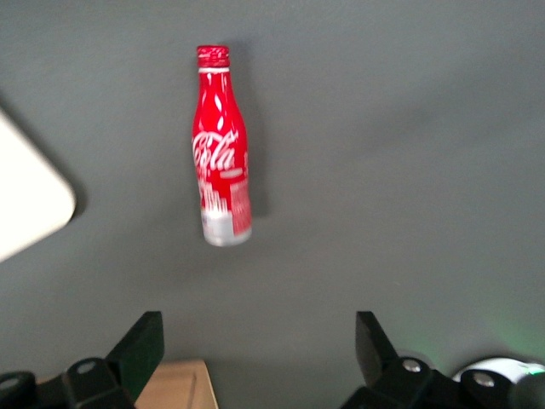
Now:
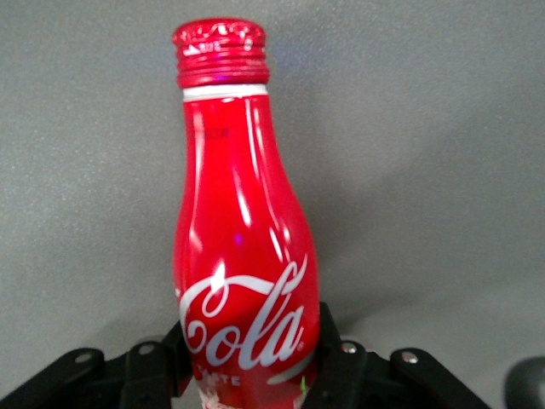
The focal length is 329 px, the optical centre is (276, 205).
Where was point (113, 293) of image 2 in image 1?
[165, 147]
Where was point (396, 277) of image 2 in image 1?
[285, 156]
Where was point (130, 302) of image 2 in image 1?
[172, 152]
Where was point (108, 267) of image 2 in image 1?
[165, 135]
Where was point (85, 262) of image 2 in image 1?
[155, 131]
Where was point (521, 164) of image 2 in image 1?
[338, 115]
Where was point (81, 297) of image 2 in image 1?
[151, 147]
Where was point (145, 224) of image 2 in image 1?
[183, 118]
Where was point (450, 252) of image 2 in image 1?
[308, 149]
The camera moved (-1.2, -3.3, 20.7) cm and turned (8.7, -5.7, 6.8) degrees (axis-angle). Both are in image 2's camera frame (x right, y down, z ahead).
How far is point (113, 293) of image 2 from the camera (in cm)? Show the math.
Match in image 1: (165, 147)
Lens distortion: small
Without the rotation = (165, 147) rotated by (-8.7, 5.7, -6.8) degrees = (199, 209)
Parallax in x = 199 - 113 = 86 px
Pixels from centre = 199 - 276 = -77 px
Depth = (focal length · move right - pixels from centre · move ahead) / parallax = (329 · (-1.2) - (-77) · 20.7) / 86 = (-394.8 - (-1593.9)) / 86 = 1199.1 / 86 = 13.9 cm
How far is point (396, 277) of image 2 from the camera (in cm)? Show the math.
Match in image 1: (285, 156)
Lens distortion: small
Without the rotation = (285, 156) rotated by (-8.7, 5.7, -6.8) degrees = (315, 203)
Parallax in x = 315 - 396 = -81 px
Pixels from centre = 315 - 276 = 39 px
Depth = (focal length · move right - pixels from centre · move ahead) / parallax = (329 · (-1.2) - 39 · 20.7) / (-81) = (-394.8 - 807.3) / (-81) = -1202.1 / (-81) = 14.8 cm
